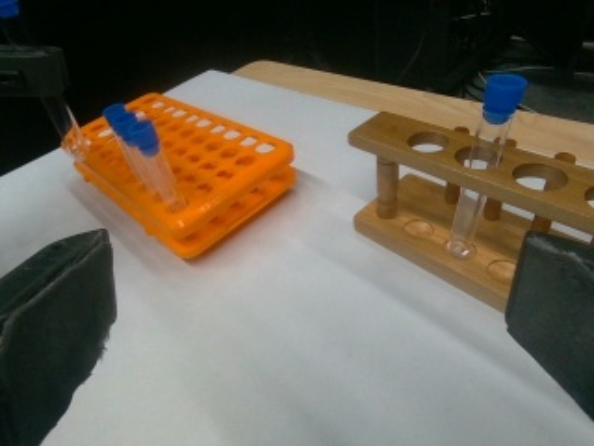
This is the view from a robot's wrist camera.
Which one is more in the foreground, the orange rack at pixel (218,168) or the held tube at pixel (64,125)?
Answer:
The held tube
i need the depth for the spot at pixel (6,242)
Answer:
371 millimeters
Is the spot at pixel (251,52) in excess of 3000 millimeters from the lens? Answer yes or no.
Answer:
No
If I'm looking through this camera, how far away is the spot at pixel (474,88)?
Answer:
1731 millimeters
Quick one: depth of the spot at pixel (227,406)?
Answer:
223 millimeters
